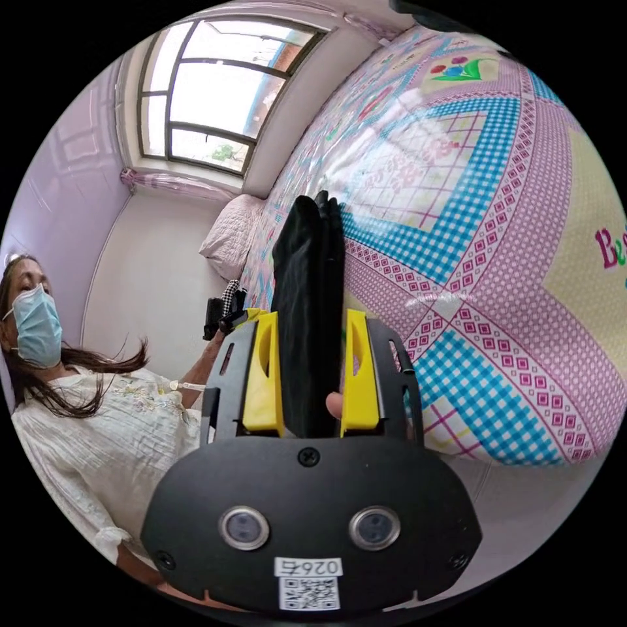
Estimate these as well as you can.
The surface at (395, 262) sits 0.18 metres from the camera.
Measured from the camera, the farther of the surface at (149, 289) and the surface at (463, 212) is the surface at (149, 289).
The range from the camera to the surface at (187, 330) is 2.00 metres.
